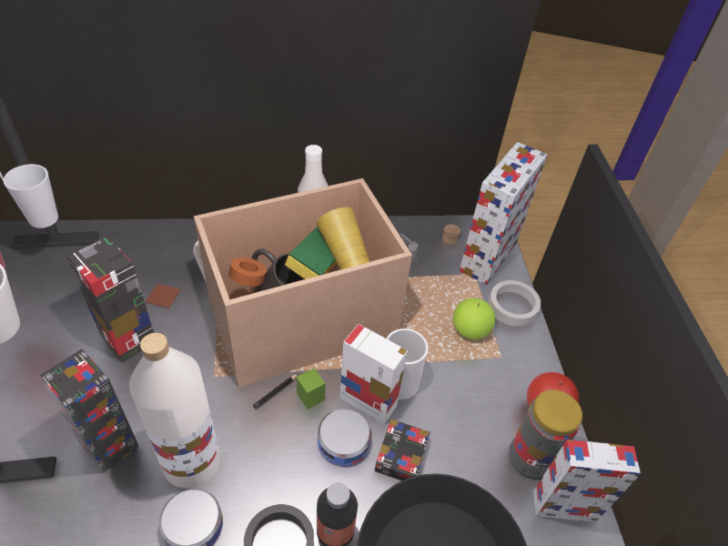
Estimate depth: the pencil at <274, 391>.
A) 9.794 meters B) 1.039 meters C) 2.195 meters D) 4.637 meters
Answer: B) 1.039 meters
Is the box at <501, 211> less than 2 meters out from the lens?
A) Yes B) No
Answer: A) Yes
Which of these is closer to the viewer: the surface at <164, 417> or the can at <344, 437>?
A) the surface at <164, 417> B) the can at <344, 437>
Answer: A) the surface at <164, 417>
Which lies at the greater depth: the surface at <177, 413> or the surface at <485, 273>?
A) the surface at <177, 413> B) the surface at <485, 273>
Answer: B) the surface at <485, 273>
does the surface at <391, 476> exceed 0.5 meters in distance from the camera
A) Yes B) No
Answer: A) Yes
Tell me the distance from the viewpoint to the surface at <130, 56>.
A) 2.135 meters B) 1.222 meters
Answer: B) 1.222 meters
